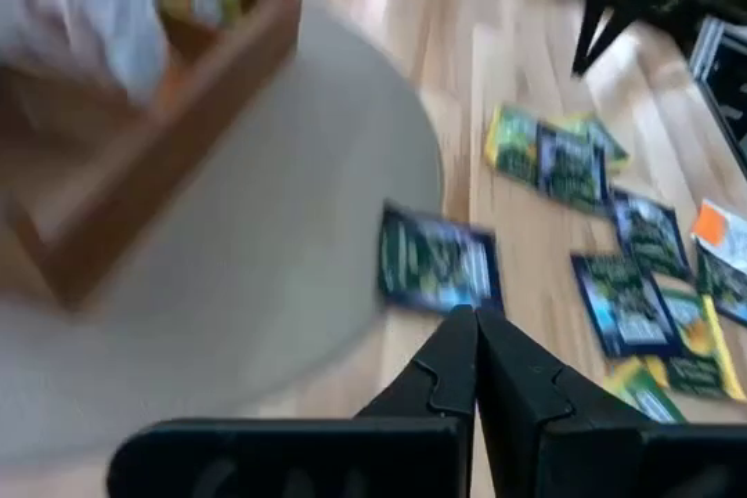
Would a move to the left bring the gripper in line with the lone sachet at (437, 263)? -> Yep.
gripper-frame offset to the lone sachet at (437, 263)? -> Left by 1.2 centimeters, down by 3.8 centimeters, forward by 14.4 centimeters.
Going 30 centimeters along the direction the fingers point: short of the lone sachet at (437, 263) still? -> Nope.
